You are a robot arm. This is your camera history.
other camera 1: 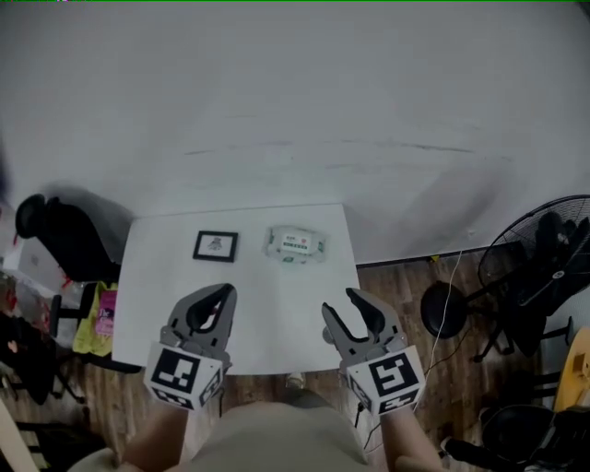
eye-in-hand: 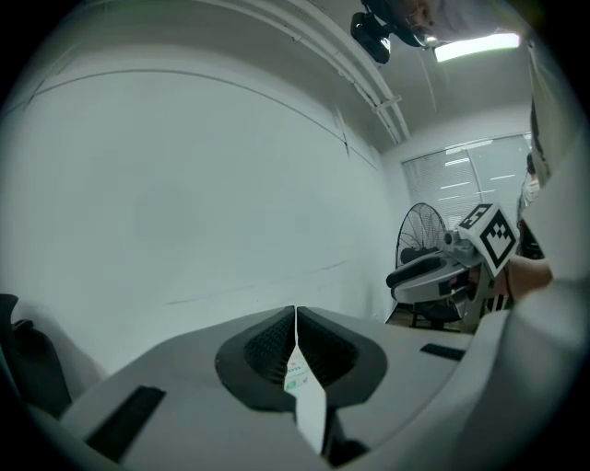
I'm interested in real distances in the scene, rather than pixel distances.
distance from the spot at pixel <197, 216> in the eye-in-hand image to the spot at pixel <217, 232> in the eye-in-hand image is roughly 8.9 cm
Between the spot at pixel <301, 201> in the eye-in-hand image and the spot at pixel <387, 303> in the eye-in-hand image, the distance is 170.7 cm.
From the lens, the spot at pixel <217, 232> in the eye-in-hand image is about 45.6 cm away.
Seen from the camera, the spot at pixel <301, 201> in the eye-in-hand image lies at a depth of 71.8 cm.
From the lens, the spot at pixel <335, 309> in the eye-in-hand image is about 80.9 cm away.
